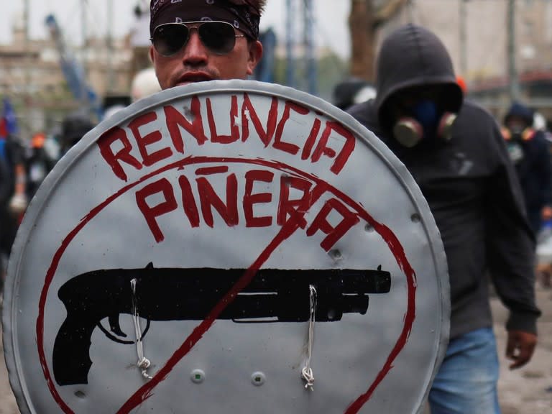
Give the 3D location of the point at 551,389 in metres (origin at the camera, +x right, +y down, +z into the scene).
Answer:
(1.72, 1.13, 5.81)

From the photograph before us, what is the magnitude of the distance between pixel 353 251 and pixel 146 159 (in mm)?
355

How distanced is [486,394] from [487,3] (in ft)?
137

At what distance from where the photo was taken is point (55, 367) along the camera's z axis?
4.72 feet

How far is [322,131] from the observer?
58.4 inches

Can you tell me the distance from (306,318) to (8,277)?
465 mm

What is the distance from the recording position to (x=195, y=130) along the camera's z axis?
4.78 feet

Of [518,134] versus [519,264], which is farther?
[518,134]

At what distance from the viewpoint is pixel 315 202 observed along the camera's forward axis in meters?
1.46

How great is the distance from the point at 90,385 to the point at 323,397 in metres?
0.36

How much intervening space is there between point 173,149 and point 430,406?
156 centimetres

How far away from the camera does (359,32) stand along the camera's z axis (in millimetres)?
15535

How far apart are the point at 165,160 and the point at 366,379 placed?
0.47m

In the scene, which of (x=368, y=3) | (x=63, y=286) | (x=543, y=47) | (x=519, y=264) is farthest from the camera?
(x=543, y=47)

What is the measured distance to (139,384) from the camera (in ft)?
4.74

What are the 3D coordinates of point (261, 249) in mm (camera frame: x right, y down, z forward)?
(-23, 67, 1466)

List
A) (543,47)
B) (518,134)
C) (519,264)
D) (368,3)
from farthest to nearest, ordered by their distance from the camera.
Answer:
(543,47) → (368,3) → (518,134) → (519,264)

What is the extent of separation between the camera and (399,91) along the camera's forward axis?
2.86 metres

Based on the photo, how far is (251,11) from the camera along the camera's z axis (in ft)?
6.24

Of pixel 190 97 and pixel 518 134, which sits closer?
pixel 190 97

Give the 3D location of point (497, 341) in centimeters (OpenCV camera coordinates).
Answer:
(167, 102, 704)

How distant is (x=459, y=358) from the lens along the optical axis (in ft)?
8.94
